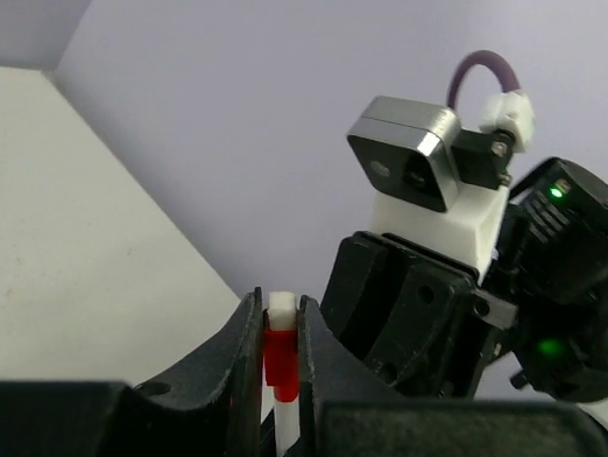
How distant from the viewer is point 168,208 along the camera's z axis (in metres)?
0.797

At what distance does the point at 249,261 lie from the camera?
0.765 m

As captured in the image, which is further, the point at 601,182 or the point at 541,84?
the point at 541,84

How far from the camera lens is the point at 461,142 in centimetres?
16.8

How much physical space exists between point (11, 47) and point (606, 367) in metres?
0.858

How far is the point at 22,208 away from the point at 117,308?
0.166 meters

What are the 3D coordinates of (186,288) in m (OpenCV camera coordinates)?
(-0.169, 0.087, 0.656)

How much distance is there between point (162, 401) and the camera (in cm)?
6.5

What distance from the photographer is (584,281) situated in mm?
218

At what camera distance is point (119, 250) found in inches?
24.10

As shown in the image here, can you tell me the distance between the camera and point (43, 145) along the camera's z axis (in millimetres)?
645

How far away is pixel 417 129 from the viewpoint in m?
0.172

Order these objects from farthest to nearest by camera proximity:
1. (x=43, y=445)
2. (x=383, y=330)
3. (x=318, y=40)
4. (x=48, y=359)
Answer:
(x=318, y=40) → (x=48, y=359) → (x=383, y=330) → (x=43, y=445)

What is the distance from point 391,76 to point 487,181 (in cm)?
49.1

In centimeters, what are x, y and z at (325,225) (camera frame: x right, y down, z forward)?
(3.3, -0.4, 70.7)

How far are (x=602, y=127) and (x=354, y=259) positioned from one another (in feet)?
1.708

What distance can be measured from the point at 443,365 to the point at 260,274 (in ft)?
1.968

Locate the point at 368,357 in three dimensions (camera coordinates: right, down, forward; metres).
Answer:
(0.025, 0.050, 0.176)

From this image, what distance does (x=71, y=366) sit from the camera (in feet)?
1.501

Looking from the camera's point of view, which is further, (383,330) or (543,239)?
(543,239)

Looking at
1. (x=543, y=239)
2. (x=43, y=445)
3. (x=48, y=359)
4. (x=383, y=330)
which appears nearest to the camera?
(x=43, y=445)

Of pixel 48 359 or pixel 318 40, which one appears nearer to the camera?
pixel 48 359

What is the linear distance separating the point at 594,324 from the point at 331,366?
228 millimetres
